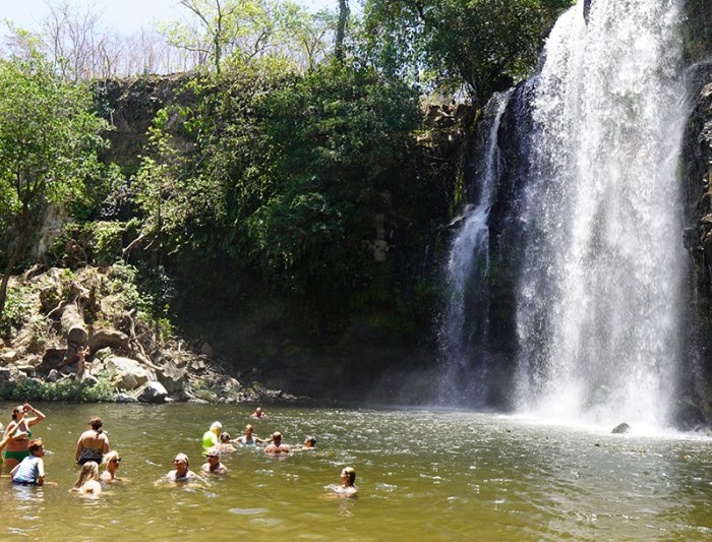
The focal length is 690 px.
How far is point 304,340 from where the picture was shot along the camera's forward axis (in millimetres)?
27766

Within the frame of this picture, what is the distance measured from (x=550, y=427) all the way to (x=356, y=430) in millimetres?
5033

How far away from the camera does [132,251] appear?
1204 inches

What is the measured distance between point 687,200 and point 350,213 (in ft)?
38.3

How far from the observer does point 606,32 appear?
961 inches

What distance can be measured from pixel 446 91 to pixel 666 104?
13310 millimetres

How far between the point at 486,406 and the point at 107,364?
512 inches

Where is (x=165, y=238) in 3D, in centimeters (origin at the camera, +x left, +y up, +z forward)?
(831, 142, 3012)

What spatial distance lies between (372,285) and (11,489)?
729 inches

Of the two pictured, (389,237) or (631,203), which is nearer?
(631,203)

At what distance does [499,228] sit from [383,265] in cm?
478

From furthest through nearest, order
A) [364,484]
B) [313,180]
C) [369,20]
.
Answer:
[369,20], [313,180], [364,484]

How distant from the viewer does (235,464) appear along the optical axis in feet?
39.0

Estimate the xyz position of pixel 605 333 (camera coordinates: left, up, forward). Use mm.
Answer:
(-7570, -1881, 20969)

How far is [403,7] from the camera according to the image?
32250mm

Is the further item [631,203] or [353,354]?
[353,354]

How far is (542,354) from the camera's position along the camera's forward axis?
75.1ft

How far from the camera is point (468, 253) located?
25516 millimetres

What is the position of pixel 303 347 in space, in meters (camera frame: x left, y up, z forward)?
(2.10, -3.05, 27.67)

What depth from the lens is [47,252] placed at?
1228 inches

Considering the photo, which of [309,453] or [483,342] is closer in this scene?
[309,453]

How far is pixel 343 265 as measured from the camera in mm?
26141

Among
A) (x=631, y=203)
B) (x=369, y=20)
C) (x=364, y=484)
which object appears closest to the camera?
(x=364, y=484)
